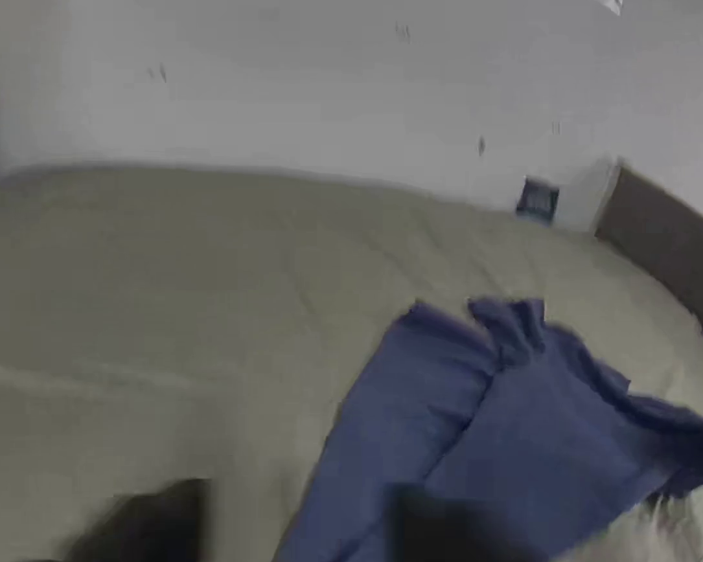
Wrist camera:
1. From this vantage point, how far off is pixel <449, 308>?
519 millimetres.
2. Please compute the straight-line distance between pixel <210, 293> and pixel <568, 118>.
1302 millimetres.
3. Is it the case that pixel <46, 535> is closer to the camera than pixel <568, 118>?
Yes.
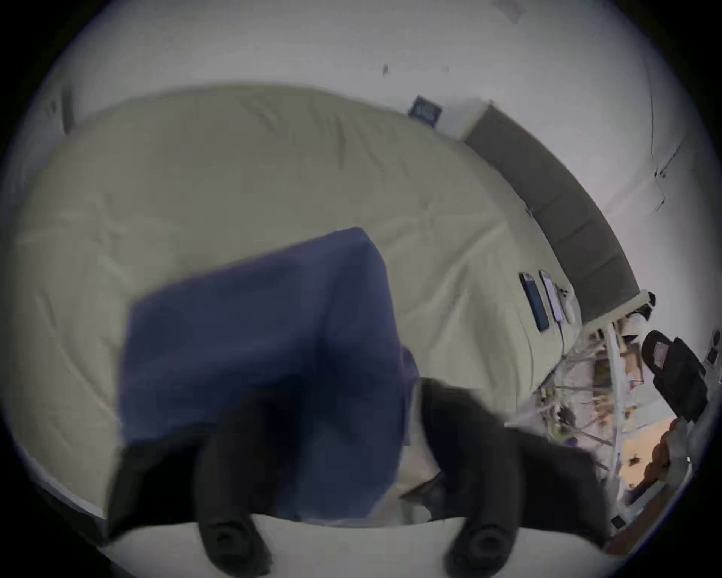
4. From this vantage point, how far off is pixel <489, 348>?
264 millimetres.
5. Please compute the straight-line distance between pixel <489, 348> and pixel <266, 132>.
504 millimetres.
6. Is it the case that pixel <215, 175> is closer to the camera than pixel <266, 132>?
Yes.
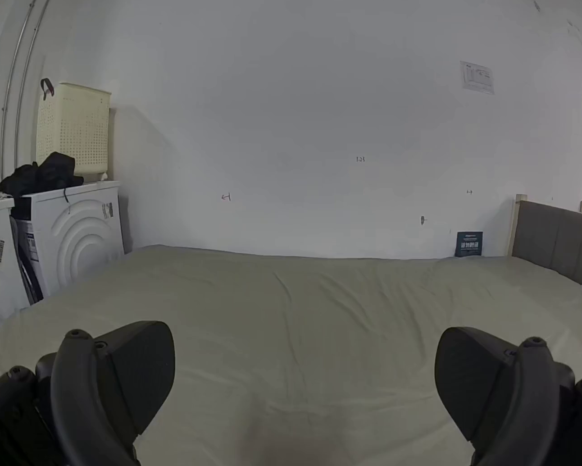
7. From this vantage point, how far off is pixel <430, 280>?
874 millimetres.
8. Please compute the straight-line distance between pixel <457, 379> and pixel <460, 82>.
1468 millimetres.
9. Is it the case that pixel <264, 80> is closer to the camera than pixel <121, 274>?
No.
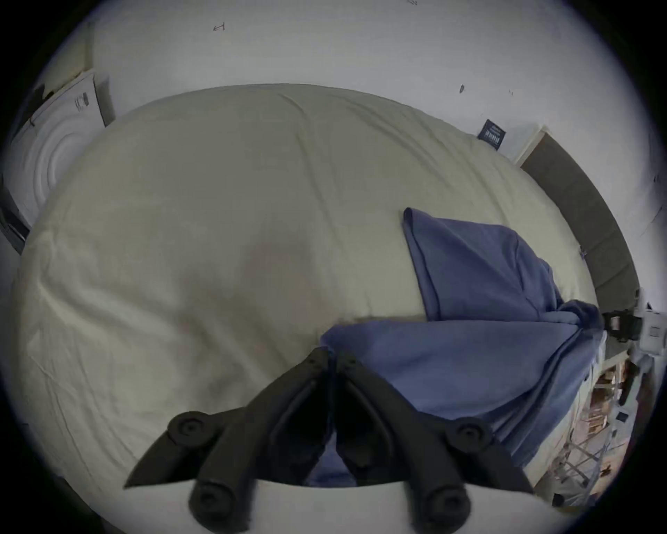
10. From this vantage point, how far off is pixel <278, 123>?
266 millimetres.
11. Please compute the straight-line distance between pixel <188, 230> and pixel <267, 147>.
153 millimetres.
12. Is it the case that pixel <295, 132> is closer to the camera than pixel <267, 147>?
No.
